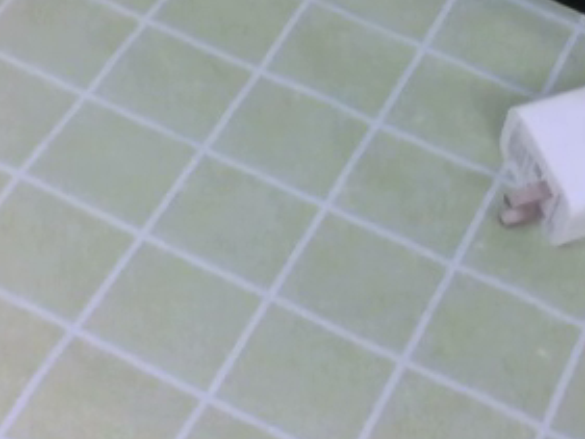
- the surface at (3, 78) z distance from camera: 47 centimeters
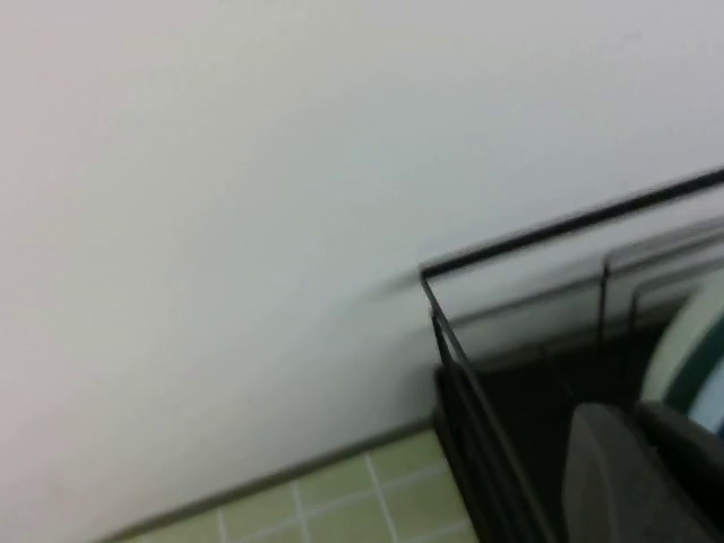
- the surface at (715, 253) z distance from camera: 45 centimeters
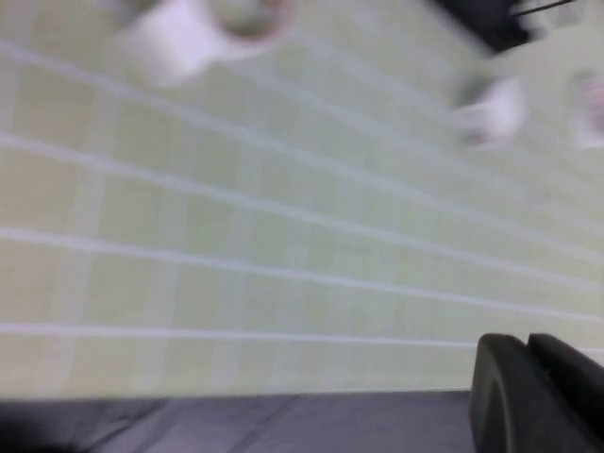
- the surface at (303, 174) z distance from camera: 40 centimeters
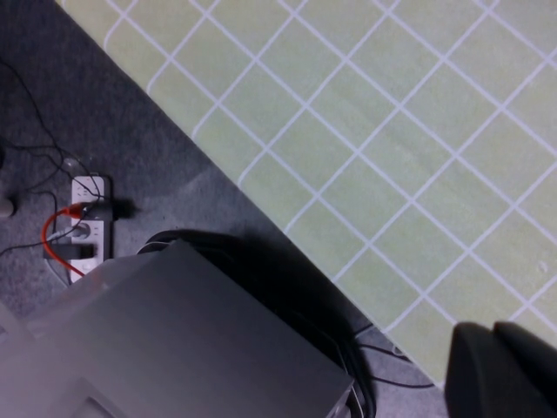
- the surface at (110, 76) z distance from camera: 116 centimeters
